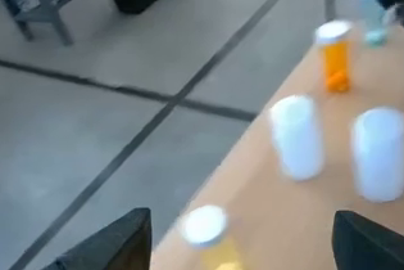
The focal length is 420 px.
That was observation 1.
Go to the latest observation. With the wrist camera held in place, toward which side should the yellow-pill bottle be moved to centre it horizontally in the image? left
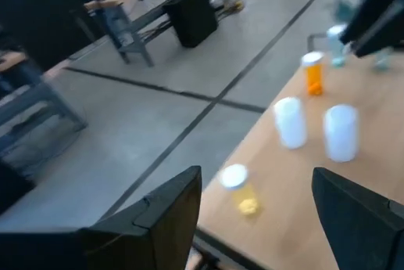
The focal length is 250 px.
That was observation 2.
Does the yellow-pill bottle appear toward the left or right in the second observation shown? right
